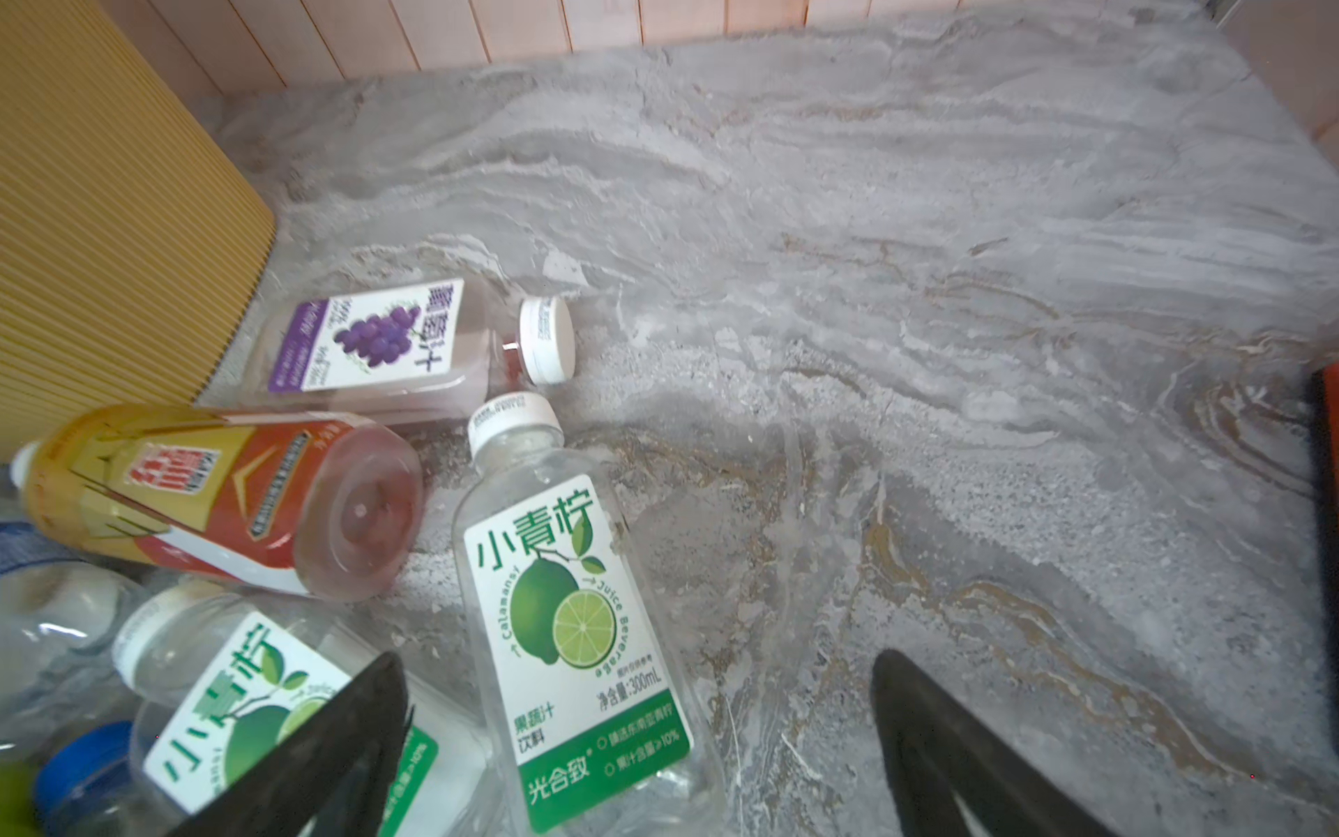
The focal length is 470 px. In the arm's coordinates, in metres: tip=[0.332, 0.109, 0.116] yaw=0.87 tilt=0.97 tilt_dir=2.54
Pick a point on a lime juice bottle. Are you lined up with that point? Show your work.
Lime juice bottle: pixel (607, 751)
Going straight down, the gripper lands at: (662, 678)
Gap right in the image: about -0.018 m
Gap up in the image: about -0.018 m
Image right, in the arm's axes = (cos(yaw), sin(yaw)) = (cos(0.87), sin(0.87)) = (0.645, 0.764)
Image up, in the arm's axes = (-sin(yaw), cos(yaw)) = (-0.764, 0.645)
Move = gap right * image right + gap up * image up = -0.018 * (0.645, 0.764) + (-0.018) * (-0.764, 0.645) = (0.002, -0.025) m
Target = tip + move = (0.332, 0.109) + (0.002, -0.025) = (0.334, 0.084) m
Length of the move = sqrt(0.002^2 + (-0.025)^2) = 0.025 m
Lined up (within 0.02 m)? 0.025 >= 0.02, so no
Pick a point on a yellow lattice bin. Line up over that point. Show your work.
Yellow lattice bin: pixel (137, 228)
Going straight down, the gripper lands at: (662, 678)
Gap right in the image: about -0.266 m
Gap up in the image: about 0.198 m
Image right, in the arm's axes = (cos(yaw), sin(yaw)) = (cos(0.87), sin(0.87)) = (0.645, 0.764)
Image up, in the arm's axes = (-sin(yaw), cos(yaw)) = (-0.764, 0.645)
Move = gap right * image right + gap up * image up = -0.266 * (0.645, 0.764) + 0.198 * (-0.764, 0.645) = (-0.323, -0.076) m
Target = tip + move = (0.332, 0.109) + (-0.323, -0.076) = (0.009, 0.033) m
Length of the move = sqrt((-0.323)^2 + (-0.076)^2) = 0.332 m
Lined up already (within 0.02 m)? 0.332 >= 0.02, so no
